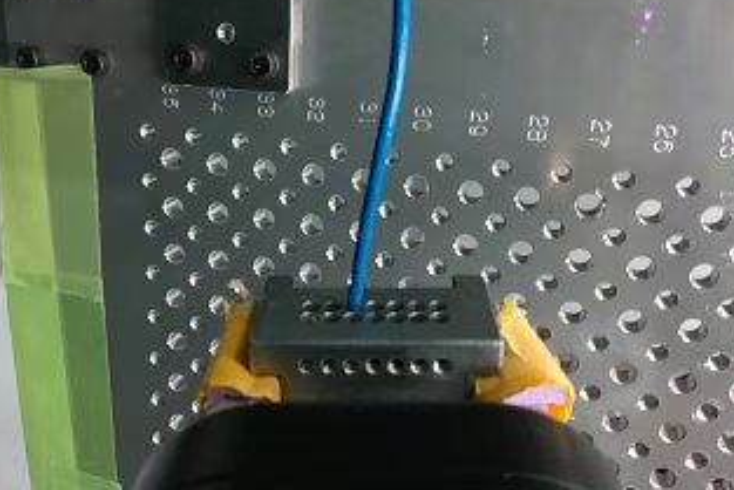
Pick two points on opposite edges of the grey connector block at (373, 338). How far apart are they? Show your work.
Actual size ≈ 4.1 cm
Edge pixels: (249, 337), (502, 340)
Size in the image = √((502 − 249)² + (340 − 337)²) = 253 px
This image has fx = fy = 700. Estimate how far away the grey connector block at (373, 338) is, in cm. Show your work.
Distance = focal length × actual size / size in the image = 700 × 4.1 / 253 = 11.3 cm
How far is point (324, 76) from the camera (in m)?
0.256
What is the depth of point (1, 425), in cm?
34.8
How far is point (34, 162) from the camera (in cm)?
30.0
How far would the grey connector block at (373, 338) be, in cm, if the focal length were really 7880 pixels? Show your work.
Distance = focal length × actual size / size in the image = 7880 × 4.1 / 253 = 127.7 cm
